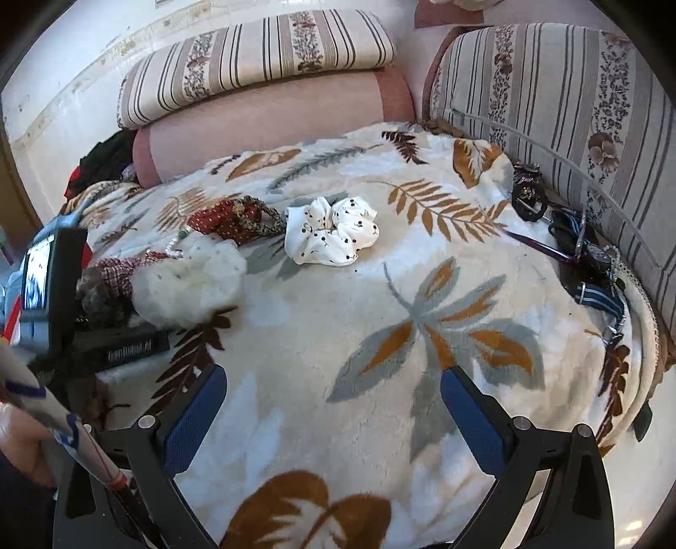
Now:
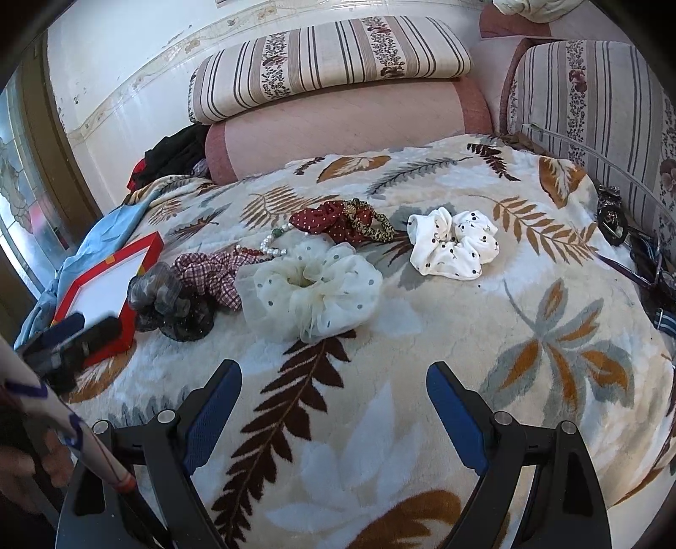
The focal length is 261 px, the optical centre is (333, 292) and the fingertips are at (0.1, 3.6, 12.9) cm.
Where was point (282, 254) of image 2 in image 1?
[180, 255]
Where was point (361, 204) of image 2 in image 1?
[252, 201]
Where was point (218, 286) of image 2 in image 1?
[130, 288]
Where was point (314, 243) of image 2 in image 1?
[204, 243]
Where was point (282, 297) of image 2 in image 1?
[168, 294]
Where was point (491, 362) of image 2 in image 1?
[354, 346]
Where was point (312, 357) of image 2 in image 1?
[195, 347]
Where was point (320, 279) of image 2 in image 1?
[200, 276]
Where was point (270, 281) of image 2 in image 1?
[160, 280]
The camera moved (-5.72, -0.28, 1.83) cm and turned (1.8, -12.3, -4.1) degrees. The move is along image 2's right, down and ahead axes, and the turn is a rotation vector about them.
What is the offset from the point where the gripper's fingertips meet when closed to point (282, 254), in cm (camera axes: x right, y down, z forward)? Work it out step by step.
Match in image 1: (180, 255)
Lens distortion: too large to triangulate
Estimated depth ~ 28.6 cm
Right of the camera = (x - centre x) * depth / focal length = (282 - 333) * 28.6 / 261 = -5.6 cm
Down from the camera = (y - centre y) * depth / focal length = (254 - 292) * 28.6 / 261 = -4.2 cm
Offset = (right, down, depth) - fingertips = (-5.6, -4.2, 28.6) - (0.1, 3.6, 12.9) = (-5.7, -7.8, 15.7) cm
Between the fingers? no
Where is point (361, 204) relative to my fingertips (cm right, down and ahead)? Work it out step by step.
Match in image 1: (252, 201)
Lens distortion: too large to triangulate
Estimated depth ~ 28.2 cm
Right of the camera ~ 3.2 cm
Down from the camera ~ -9.9 cm
Offset = (right, down, depth) - fingertips = (3.2, -9.9, 28.2) - (0.1, 3.6, 12.9) = (3.1, -13.5, 15.3) cm
Between the fingers? no
